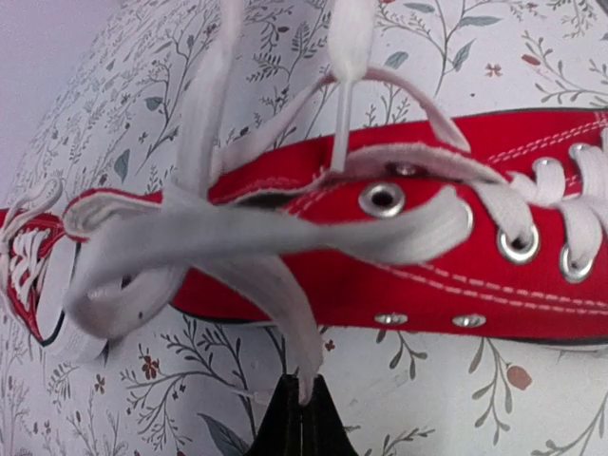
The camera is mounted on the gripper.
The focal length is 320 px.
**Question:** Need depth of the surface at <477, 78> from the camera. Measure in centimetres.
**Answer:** 13.6 centimetres.

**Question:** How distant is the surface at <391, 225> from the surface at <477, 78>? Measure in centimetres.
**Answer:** 12.8 centimetres.

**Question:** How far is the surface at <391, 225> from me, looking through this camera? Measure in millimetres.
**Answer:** 60 millimetres.

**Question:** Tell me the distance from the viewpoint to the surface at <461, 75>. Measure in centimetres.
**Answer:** 14.0 centimetres.

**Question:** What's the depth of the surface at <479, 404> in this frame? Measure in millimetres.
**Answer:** 89 millimetres.

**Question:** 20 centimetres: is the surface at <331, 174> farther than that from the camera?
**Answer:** No.

